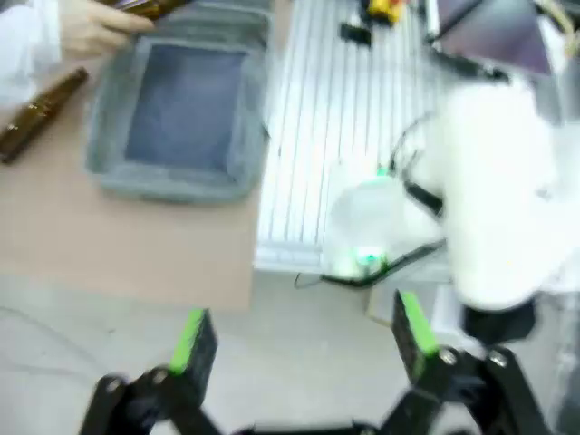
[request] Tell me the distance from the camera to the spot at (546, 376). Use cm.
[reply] 131.3 cm
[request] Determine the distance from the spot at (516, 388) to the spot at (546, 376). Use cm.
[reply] 204.4 cm
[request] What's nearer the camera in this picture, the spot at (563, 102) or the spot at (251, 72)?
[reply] the spot at (251, 72)
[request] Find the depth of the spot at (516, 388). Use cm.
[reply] 7.4 cm
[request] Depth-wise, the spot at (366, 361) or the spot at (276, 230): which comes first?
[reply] the spot at (276, 230)
